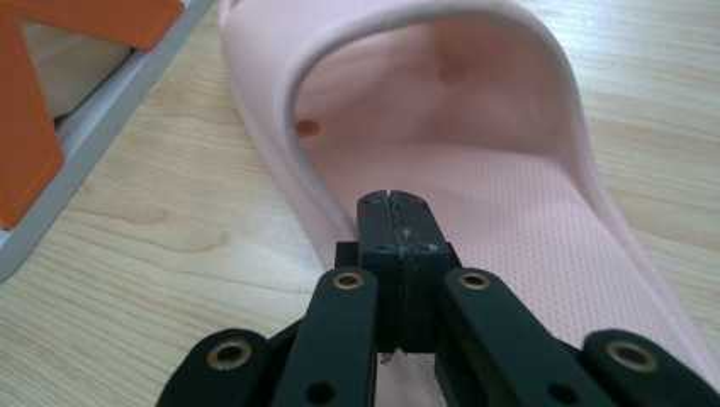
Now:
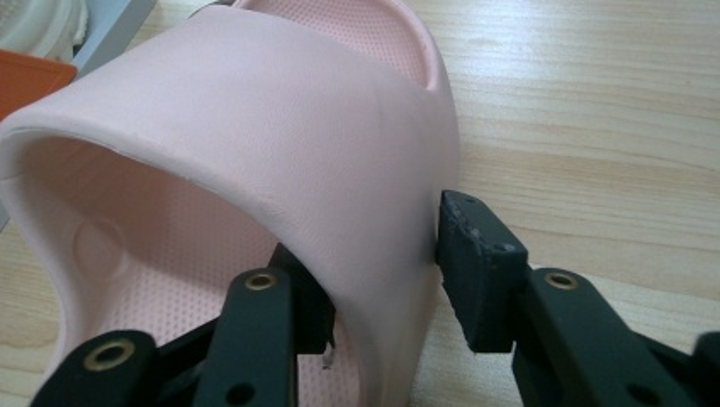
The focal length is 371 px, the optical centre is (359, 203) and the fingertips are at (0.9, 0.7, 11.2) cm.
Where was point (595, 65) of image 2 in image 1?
[655, 42]
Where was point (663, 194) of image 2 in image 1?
[697, 162]
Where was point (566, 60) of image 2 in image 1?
[627, 35]
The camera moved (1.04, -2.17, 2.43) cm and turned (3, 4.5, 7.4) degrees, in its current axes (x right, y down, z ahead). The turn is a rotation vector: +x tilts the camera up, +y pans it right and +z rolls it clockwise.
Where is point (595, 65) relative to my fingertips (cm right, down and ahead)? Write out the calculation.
Match in image 1: (655, 42)
Lens distortion: small
Corrected for the turn = (655, 42) rotated by (-3, -4.5, -7.4) degrees = (585, 40)
Parallax in y = 40 - 65 = -25 px
Pixels from centre = 40 - 203 = -163 px
Depth = (focal length × move down - pixels from centre × move ahead) / parallax = (371 × (-2.17) - (-163) × 2.43) / (-25) = (-805.07 - (-396.09)) / (-25) = -408.98 / (-25) = 16.4 cm
Right of the camera ≈ 10.6 cm
Down from the camera ≈ -6.2 cm
Offset = (right, down, depth) - fingertips = (10.6, -6.2, 16.4) - (0.9, 0.7, 11.2) = (9.7, -6.9, 5.2) cm
Is that point where the fingertips would close? no
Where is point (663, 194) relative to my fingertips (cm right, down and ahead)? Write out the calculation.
Match in image 1: (697, 162)
Lens distortion: small
Corrected for the turn = (697, 162) rotated by (-3, -4.5, -7.4) degrees = (639, 145)
Parallax in y = 145 - 194 = -49 px
Pixels from centre = 145 - 203 = -58 px
Depth = (focal length × move down - pixels from centre × move ahead) / parallax = (371 × (-2.17) - (-58) × 2.43) / (-49) = (-805.07 - (-140.94)) / (-49) = -664.13 / (-49) = 13.6 cm
Right of the camera ≈ 11.3 cm
Down from the camera ≈ -0.3 cm
Offset = (right, down, depth) - fingertips = (11.3, -0.3, 13.6) - (0.9, 0.7, 11.2) = (10.4, -1.0, 2.4) cm
Is that point where the fingertips would close? no
